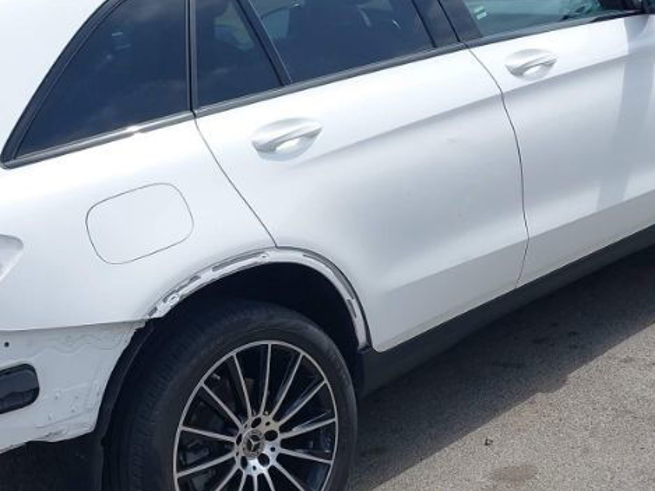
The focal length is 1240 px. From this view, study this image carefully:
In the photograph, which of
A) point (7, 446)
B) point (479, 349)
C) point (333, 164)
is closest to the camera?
point (7, 446)

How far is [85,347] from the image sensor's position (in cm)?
333

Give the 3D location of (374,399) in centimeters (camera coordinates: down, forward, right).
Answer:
(62, 507, 19)

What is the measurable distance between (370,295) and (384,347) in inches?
8.6

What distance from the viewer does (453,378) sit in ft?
16.9

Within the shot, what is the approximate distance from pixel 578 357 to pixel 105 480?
2.29 metres

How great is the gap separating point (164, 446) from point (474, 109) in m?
1.65

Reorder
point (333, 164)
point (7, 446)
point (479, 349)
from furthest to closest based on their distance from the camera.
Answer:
point (479, 349), point (333, 164), point (7, 446)

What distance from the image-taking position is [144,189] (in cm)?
347

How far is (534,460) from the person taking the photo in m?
4.32

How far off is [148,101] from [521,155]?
145cm

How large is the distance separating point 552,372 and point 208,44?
6.75ft

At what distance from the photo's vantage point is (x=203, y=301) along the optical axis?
3666 mm

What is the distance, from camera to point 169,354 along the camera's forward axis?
11.4ft

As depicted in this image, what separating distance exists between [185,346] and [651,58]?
2475 millimetres

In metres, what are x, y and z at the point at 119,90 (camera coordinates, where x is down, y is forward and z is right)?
(-0.46, 3.63, -0.61)

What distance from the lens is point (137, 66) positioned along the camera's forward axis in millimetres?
3696

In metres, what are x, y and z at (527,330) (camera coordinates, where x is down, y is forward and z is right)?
(0.37, 5.50, 0.87)

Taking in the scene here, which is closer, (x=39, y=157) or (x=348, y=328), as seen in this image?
(x=39, y=157)

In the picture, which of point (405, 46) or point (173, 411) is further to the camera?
point (405, 46)

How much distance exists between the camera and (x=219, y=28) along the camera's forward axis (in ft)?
12.8

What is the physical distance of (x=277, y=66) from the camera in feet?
13.0
